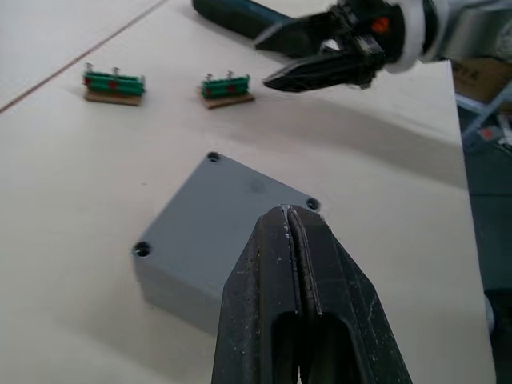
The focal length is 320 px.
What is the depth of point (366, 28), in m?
0.247
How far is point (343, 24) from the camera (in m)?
0.257
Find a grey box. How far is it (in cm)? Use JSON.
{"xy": [189, 250], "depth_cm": 14.6}
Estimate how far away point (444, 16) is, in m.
0.248
